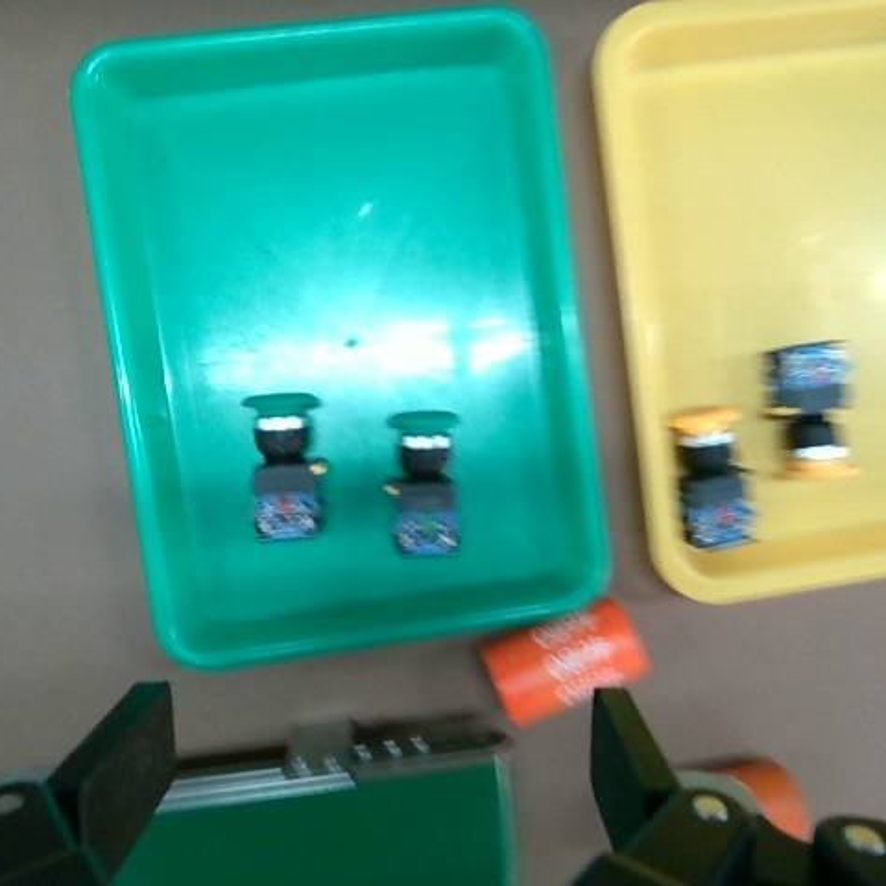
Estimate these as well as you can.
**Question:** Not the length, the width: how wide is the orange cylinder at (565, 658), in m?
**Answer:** about 0.044 m

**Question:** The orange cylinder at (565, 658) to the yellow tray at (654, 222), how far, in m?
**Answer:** about 0.254 m

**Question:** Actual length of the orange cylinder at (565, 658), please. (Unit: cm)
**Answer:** about 8.4 cm

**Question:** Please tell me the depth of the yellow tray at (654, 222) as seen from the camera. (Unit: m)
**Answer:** about 0.414 m

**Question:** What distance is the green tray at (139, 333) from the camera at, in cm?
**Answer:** about 38.5 cm

